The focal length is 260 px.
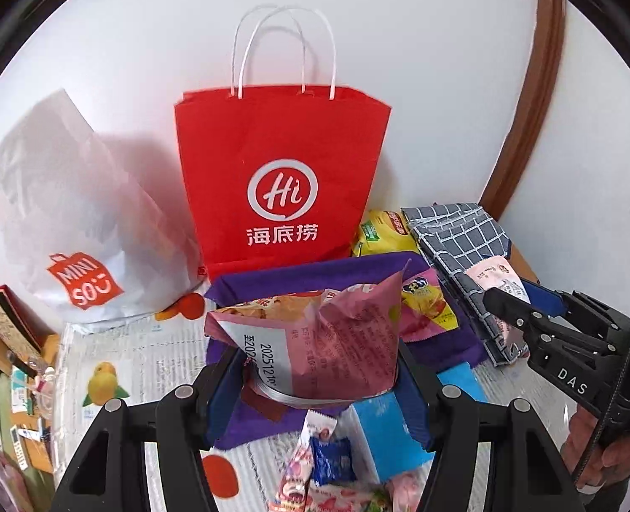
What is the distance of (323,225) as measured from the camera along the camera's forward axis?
1.140ft

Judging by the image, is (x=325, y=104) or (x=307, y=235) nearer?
(x=325, y=104)

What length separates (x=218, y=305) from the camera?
31.4 cm

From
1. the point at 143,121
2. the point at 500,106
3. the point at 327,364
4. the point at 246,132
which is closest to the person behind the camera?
the point at 327,364

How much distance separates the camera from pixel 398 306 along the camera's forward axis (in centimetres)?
9.1

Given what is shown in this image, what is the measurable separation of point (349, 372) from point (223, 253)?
28.7 centimetres

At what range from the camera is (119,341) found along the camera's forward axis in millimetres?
275

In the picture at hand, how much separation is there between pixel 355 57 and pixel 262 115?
0.638ft

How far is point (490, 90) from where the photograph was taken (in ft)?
1.198

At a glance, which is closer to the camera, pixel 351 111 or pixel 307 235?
pixel 351 111

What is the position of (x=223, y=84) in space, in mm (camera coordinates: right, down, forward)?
(-118, -225, 267)

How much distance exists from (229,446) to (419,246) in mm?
433

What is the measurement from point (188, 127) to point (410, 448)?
0.367 m

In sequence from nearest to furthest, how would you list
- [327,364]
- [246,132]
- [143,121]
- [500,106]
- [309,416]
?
[327,364], [309,416], [246,132], [143,121], [500,106]

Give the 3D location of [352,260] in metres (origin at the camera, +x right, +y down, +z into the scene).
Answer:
(0.058, 0.007, 0.396)

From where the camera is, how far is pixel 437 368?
267 mm

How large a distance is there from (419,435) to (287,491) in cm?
20.1

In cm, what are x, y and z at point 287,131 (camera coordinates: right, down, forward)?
(-2.9, -12.9, 24.5)

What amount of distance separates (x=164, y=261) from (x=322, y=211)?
21.7cm

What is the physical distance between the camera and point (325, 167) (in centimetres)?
28.7

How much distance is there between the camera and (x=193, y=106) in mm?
194

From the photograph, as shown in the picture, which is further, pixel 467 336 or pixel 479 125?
pixel 479 125

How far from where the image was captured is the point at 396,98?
0.353 m
